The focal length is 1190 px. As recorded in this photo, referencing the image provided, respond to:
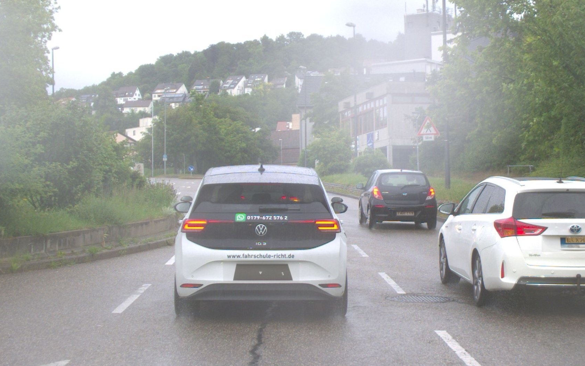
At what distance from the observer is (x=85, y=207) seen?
21.2 m

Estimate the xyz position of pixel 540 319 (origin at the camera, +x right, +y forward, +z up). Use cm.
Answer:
(253, 1215, -139)

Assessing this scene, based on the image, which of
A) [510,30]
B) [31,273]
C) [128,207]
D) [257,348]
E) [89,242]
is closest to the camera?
[257,348]

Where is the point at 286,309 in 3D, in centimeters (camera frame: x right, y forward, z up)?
(-6, 1124, -119)

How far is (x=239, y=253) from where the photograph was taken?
11.2m

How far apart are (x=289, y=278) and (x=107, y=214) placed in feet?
32.8

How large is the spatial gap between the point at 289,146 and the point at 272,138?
6.9 inches

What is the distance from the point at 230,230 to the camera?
11259 mm

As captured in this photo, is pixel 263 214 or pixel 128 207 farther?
pixel 128 207

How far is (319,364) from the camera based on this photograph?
9.51m

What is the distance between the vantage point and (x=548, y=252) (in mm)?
12061

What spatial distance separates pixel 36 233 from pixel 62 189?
2.51 feet

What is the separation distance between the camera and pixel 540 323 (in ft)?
39.6

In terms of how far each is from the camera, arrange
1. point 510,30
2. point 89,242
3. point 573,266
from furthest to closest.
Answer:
1. point 510,30
2. point 89,242
3. point 573,266

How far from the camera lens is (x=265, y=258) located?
441 inches

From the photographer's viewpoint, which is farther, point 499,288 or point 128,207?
point 128,207

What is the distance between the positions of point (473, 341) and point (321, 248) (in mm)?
1707

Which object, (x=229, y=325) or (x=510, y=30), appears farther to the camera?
(x=510, y=30)

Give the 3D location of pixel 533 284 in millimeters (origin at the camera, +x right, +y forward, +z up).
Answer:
(2443, 12031, -1026)

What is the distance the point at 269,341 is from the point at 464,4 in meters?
28.3

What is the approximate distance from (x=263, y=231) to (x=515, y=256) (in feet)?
8.94

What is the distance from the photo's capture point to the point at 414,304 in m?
13.5

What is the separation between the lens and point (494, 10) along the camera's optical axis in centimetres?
3591
